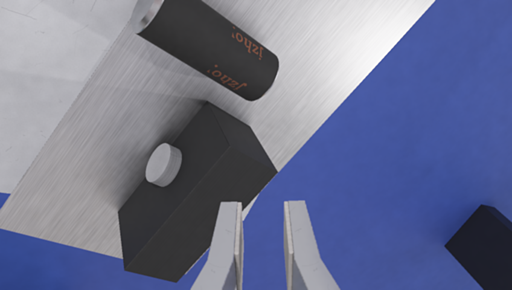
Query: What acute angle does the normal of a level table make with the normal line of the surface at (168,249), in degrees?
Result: approximately 0 deg
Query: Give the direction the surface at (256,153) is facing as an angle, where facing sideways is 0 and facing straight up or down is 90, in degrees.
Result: approximately 0 deg
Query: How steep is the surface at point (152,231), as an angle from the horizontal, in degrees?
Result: approximately 89 deg
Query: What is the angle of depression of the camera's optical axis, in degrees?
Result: approximately 49 deg
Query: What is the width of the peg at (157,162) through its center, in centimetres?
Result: approximately 4 centimeters
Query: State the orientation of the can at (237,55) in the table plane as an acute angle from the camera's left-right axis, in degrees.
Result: approximately 41 deg
